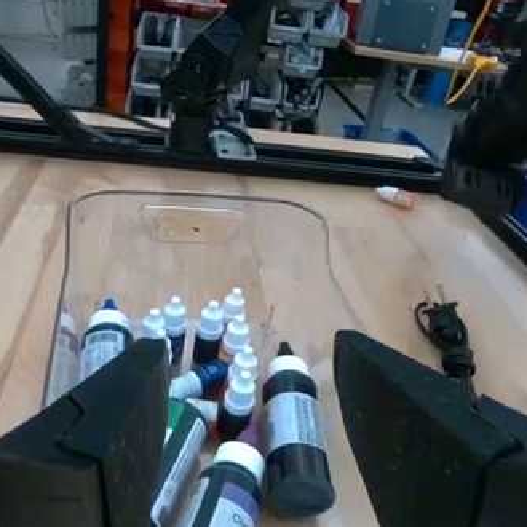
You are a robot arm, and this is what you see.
- which side of the image does the dark food coloring bottle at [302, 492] need to move toward to line up with the gripper?
- Left.
- Is the gap between the gripper fingertips and the white cap at [235, 451] larger than 240 mm, measured in a straight line? Write 1 for yes and 0 for no.
- 0
- Down or up — which way should the gripper shift in the frame to retreat from the dark food coloring bottle?
- Up.
